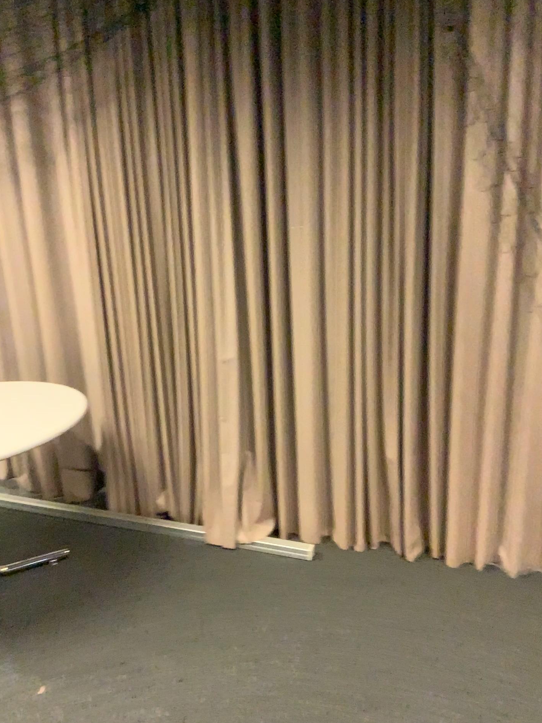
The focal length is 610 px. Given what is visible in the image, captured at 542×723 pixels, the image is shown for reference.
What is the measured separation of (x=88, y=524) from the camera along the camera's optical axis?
2.95 m

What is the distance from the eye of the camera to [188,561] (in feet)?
8.63

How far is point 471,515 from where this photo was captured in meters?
2.49

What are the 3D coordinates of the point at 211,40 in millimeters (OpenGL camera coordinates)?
(-226, 1228, -2322)

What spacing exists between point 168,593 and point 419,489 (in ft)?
3.66

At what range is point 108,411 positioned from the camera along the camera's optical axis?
2915 mm

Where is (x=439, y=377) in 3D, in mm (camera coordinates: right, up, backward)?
(667, -61, -2432)

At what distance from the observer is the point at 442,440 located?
2495 mm

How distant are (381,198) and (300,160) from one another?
341 millimetres

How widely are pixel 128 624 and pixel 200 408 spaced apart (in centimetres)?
89

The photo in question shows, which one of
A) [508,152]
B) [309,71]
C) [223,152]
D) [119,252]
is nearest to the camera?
[508,152]

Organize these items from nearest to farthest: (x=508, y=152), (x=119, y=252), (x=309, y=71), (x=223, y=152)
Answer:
1. (x=508, y=152)
2. (x=309, y=71)
3. (x=223, y=152)
4. (x=119, y=252)

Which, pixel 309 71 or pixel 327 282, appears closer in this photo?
pixel 309 71

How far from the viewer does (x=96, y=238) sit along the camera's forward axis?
2.69 meters

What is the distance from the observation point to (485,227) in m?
2.17

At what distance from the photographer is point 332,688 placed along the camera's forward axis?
1.94 m

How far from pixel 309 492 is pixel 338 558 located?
0.99ft

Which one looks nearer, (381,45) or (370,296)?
(381,45)

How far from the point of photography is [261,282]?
8.23ft

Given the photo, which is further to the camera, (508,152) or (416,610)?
(416,610)

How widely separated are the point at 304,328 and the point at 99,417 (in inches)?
44.6

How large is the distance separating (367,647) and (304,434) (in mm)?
873

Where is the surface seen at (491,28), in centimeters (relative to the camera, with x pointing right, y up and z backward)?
(73, 110, -202)
